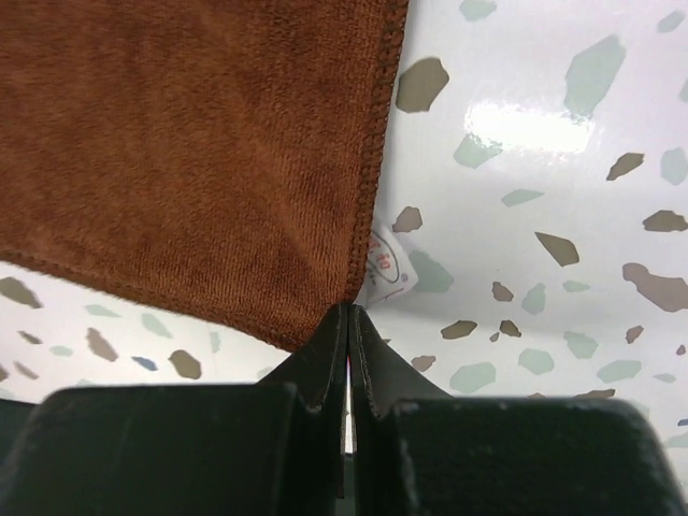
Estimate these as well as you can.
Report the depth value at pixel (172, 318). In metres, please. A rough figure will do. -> 0.18
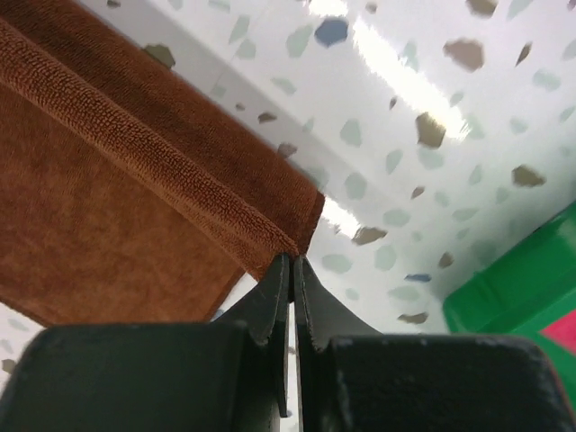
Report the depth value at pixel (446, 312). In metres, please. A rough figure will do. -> 0.22
